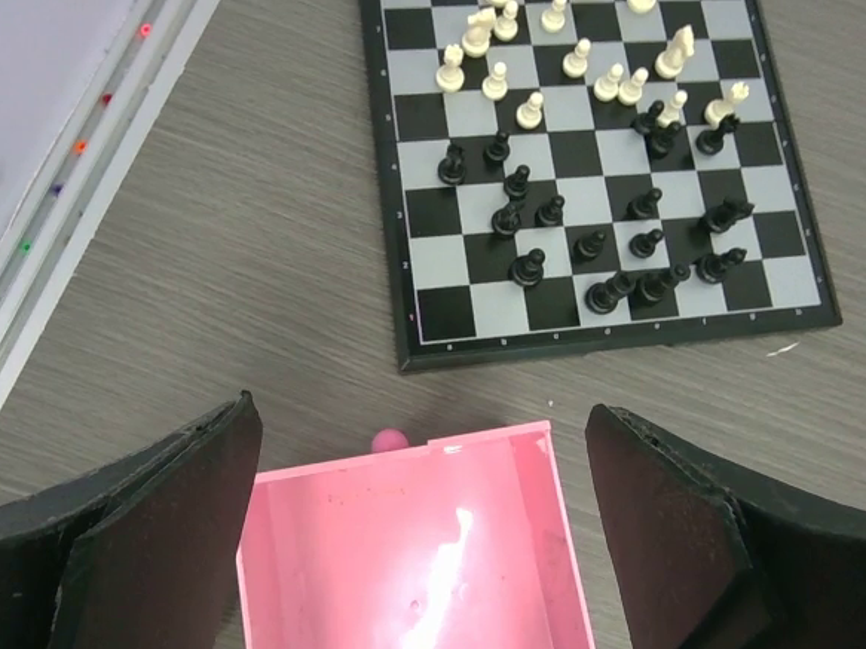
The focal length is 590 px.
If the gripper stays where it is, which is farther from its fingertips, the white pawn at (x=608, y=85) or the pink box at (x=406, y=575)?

white pawn

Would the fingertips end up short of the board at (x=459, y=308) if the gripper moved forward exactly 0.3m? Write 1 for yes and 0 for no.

0

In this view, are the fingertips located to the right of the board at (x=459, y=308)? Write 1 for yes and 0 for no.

0

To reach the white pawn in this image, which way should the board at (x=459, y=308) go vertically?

up

